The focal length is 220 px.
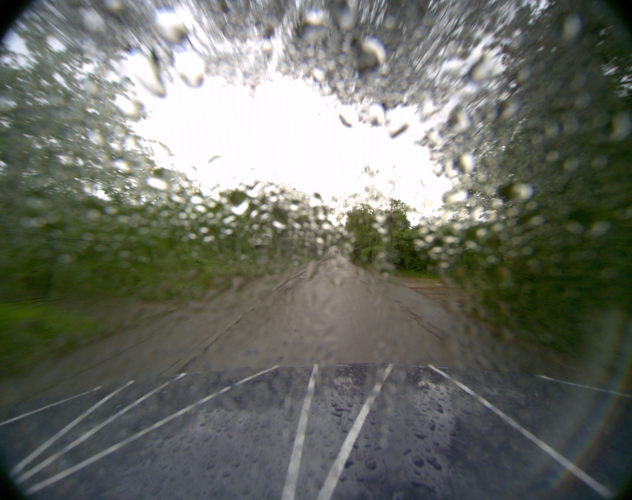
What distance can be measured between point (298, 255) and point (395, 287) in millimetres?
20243

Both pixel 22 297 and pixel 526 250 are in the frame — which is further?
pixel 22 297

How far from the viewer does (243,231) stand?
14.7 metres

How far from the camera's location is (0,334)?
270cm

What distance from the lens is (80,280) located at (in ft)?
19.3

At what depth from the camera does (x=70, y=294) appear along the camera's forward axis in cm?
568

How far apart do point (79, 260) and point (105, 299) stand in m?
1.71

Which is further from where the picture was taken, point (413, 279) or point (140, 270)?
point (413, 279)

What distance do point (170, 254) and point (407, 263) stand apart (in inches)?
488

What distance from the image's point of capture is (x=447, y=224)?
13954 mm

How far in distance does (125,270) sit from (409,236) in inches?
534

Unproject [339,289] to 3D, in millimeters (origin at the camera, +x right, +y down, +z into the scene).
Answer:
(934, 1581, 9491)

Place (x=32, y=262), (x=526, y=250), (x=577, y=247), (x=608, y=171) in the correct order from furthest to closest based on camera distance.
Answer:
(x=32, y=262) > (x=526, y=250) > (x=608, y=171) > (x=577, y=247)

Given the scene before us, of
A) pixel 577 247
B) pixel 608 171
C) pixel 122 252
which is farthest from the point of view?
pixel 122 252

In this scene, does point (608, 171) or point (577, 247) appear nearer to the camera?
point (577, 247)

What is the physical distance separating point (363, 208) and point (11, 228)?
63.0 ft

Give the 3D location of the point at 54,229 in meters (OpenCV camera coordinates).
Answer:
(-8.41, -0.75, 7.09)

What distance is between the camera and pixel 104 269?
6.56 metres

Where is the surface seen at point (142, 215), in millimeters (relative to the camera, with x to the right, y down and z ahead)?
(-9105, -1909, 11586)

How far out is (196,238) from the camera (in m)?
10.4

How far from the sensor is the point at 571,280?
2.88m

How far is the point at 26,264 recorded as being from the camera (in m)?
5.66

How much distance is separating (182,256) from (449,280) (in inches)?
517
